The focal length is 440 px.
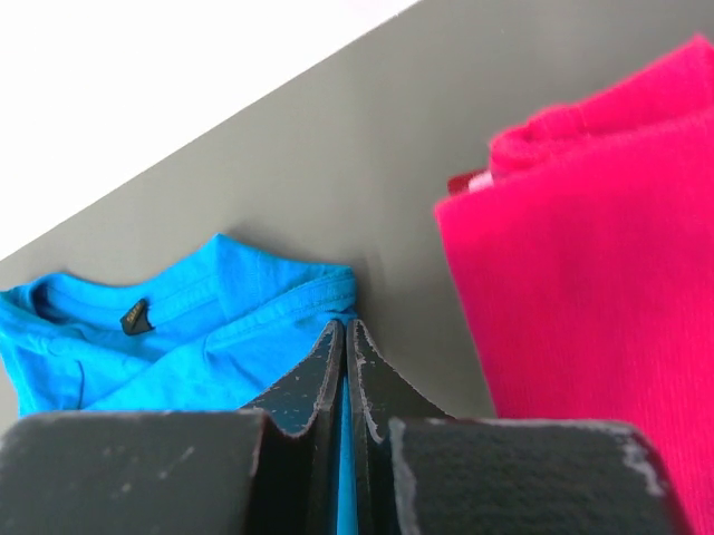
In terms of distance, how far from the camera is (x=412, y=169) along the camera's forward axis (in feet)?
0.480

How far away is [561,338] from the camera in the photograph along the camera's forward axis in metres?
0.120

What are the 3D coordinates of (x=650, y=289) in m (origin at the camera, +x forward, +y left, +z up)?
(0.109, -0.074, -0.005)

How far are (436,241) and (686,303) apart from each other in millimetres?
68

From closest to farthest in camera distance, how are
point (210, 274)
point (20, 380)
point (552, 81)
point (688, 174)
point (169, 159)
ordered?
point (688, 174) → point (552, 81) → point (210, 274) → point (169, 159) → point (20, 380)

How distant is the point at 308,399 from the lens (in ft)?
0.270

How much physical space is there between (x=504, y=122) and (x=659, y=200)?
49 millimetres

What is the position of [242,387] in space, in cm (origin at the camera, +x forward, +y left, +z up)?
(17.3, 4.5, -4.6)

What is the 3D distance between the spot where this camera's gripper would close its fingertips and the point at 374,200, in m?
0.046

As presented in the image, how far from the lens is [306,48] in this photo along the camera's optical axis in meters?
0.164

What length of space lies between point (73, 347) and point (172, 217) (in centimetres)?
8.3

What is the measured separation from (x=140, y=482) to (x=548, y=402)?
0.118 m

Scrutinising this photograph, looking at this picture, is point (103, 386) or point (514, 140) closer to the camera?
point (514, 140)

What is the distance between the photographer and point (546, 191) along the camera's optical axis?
0.116 meters

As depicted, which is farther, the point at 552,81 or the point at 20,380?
the point at 20,380

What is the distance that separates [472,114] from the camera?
137mm

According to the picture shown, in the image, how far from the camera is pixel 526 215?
0.389 feet

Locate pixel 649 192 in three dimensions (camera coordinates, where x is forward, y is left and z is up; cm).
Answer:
(10.6, -7.2, 1.9)

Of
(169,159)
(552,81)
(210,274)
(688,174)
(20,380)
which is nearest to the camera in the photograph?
(688,174)

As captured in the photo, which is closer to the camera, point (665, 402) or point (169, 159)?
point (665, 402)

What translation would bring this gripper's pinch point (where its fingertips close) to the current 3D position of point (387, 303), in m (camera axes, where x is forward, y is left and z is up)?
(0.002, -0.014, 0.009)

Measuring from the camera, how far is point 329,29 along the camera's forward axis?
0.520 ft

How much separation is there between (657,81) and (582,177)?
0.087ft

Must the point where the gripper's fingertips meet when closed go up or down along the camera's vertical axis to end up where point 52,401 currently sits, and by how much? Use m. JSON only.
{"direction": "down", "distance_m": 0.049}

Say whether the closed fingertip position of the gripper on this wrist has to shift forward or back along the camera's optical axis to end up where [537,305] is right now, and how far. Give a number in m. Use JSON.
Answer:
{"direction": "back", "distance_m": 0.028}

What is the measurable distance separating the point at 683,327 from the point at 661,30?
3.09 inches

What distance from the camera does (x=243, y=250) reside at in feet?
0.566
